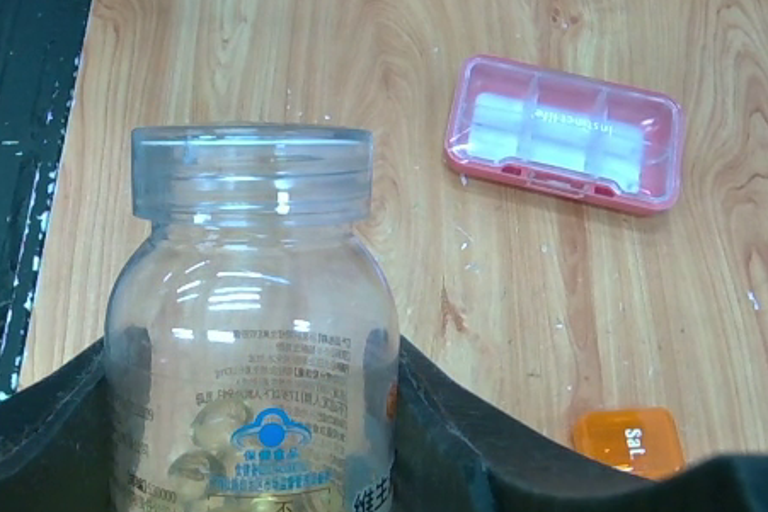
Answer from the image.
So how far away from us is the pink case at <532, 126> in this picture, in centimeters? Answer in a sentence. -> The distance between the lens and the pink case at <532, 126> is 34.0 centimeters.
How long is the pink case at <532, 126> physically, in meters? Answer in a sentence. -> The longest side of the pink case at <532, 126> is approximately 0.116 meters.
